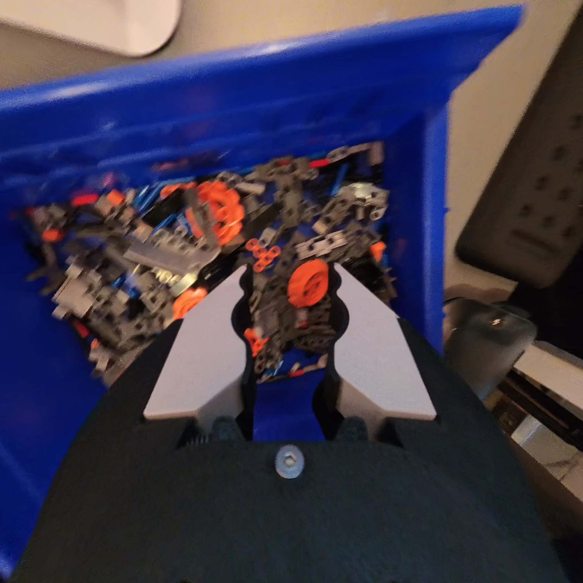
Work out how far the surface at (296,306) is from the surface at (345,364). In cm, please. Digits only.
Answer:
12.2
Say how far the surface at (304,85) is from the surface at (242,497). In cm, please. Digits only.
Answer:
13.0
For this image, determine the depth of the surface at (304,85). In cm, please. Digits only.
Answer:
9.6
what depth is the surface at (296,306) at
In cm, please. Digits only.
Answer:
19.5
